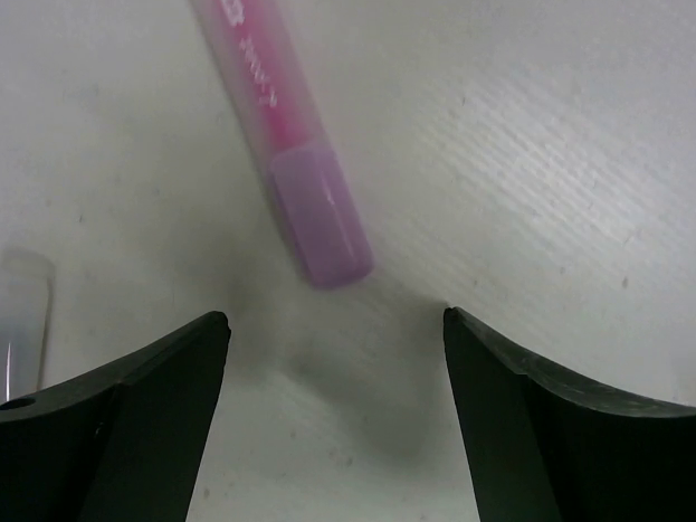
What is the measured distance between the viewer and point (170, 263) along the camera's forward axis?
156mm

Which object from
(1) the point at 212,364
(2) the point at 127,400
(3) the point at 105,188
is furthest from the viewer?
(3) the point at 105,188

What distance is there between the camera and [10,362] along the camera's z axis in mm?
163

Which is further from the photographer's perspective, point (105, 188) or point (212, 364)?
point (105, 188)

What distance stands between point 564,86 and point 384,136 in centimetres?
5.9

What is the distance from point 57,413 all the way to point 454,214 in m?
0.12

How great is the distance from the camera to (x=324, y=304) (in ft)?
0.51

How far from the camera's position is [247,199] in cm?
15.1

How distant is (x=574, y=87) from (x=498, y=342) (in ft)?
0.29

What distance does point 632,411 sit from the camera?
0.201 feet

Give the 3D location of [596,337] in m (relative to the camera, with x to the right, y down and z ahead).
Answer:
(0.086, 0.026, 0.152)

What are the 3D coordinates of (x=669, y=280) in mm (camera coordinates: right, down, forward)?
(109, 6, 148)

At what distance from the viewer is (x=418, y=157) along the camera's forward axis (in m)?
0.15

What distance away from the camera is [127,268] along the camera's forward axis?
0.16 m

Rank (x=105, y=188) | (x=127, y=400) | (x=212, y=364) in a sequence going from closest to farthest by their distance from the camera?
(x=127, y=400) < (x=212, y=364) < (x=105, y=188)

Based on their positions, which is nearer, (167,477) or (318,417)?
(167,477)

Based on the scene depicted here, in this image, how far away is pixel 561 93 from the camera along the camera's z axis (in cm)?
14.0

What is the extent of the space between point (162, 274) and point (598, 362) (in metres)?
0.16

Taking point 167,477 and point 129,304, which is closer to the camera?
point 167,477

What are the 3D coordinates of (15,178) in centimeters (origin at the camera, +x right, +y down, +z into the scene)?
(-11.7, -2.9, 15.4)

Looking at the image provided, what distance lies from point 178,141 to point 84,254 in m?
0.05

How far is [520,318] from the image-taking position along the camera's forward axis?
0.15m

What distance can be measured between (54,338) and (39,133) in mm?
73
